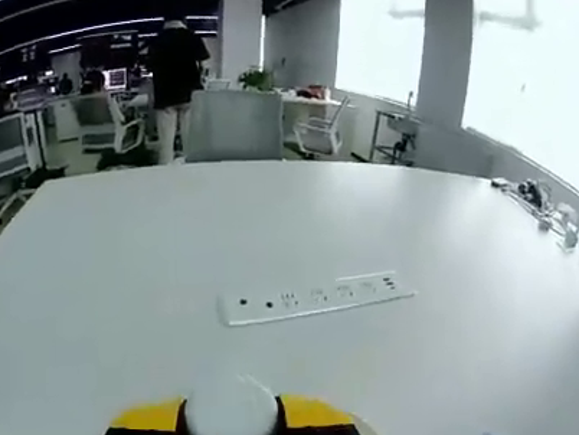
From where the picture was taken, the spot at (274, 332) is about 0.34 meters away.
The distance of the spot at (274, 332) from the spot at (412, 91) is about 3.28 meters.
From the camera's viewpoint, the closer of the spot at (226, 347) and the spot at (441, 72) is the spot at (226, 347).
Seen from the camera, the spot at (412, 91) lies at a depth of 2.90 meters.
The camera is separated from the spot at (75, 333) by 0.28 meters.
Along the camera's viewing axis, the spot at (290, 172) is 0.85 meters out.
